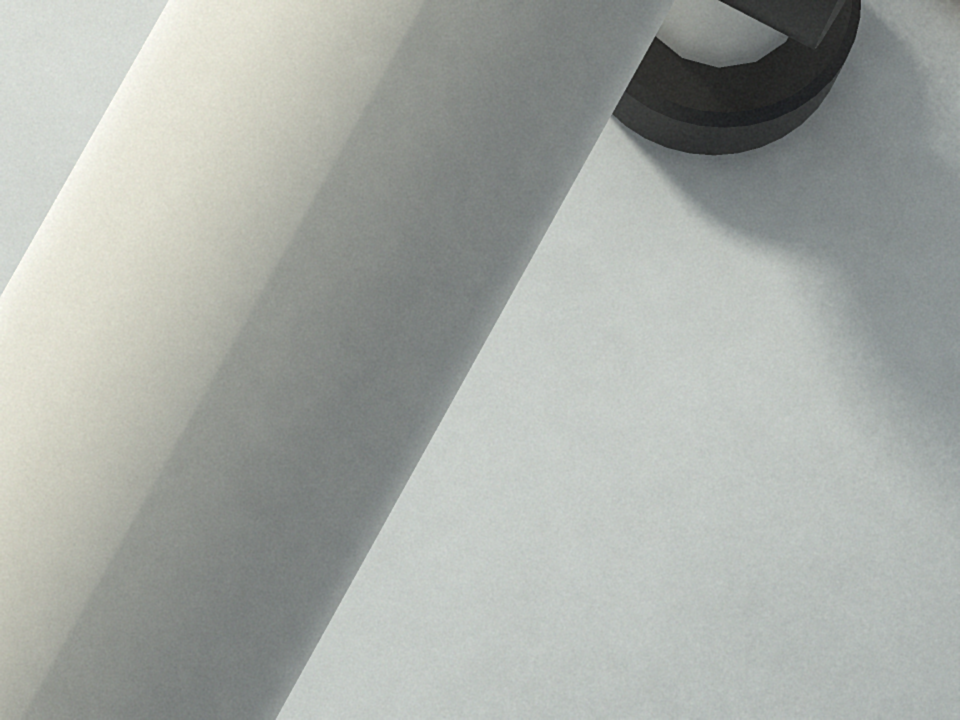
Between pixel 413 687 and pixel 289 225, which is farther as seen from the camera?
pixel 413 687

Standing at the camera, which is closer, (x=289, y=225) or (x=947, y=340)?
(x=289, y=225)

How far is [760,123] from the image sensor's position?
55.0 cm

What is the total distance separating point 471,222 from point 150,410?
0.147ft

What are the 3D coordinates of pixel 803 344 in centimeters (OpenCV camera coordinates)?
(11.5, -0.6, 56.3)

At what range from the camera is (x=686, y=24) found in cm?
52.8

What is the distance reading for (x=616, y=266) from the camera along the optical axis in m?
0.570

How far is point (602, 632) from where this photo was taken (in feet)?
1.772

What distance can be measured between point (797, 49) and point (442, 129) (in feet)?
1.278

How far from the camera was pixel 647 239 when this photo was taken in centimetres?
57.2

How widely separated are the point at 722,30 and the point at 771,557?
7.08 inches

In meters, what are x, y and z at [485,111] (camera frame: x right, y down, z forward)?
(0.001, -0.030, 0.190)

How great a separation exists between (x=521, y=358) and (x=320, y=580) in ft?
1.202

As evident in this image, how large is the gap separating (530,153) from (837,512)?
38.0 centimetres

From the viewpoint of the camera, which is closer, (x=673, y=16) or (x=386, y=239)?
(x=386, y=239)

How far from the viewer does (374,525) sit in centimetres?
20.7

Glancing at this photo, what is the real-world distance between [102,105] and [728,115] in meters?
0.230

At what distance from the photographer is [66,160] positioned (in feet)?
1.908

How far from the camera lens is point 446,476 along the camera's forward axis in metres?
0.553

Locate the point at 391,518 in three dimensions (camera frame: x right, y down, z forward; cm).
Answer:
(-3.1, 5.5, 55.0)

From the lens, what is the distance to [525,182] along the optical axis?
19.8 cm
